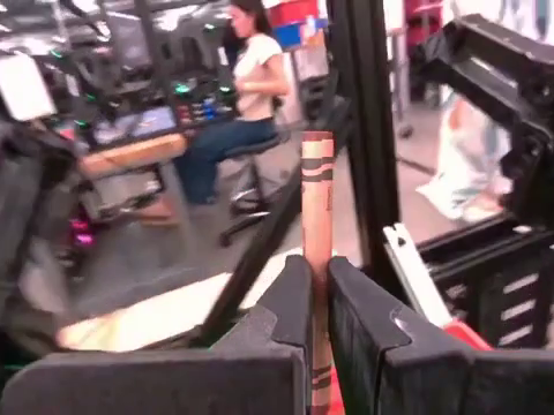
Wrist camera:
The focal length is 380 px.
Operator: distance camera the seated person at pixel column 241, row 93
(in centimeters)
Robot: I'd say 167.1 centimeters.
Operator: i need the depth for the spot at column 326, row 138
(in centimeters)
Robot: 9.7 centimeters.
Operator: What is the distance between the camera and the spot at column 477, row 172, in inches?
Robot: Maybe 71.1 inches.
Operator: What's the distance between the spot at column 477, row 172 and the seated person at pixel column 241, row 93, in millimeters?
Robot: Around 1195 millimeters.
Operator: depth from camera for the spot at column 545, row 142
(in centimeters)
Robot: Roughly 38.1 centimeters from the viewpoint.
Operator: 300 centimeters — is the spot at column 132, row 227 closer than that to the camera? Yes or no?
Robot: yes
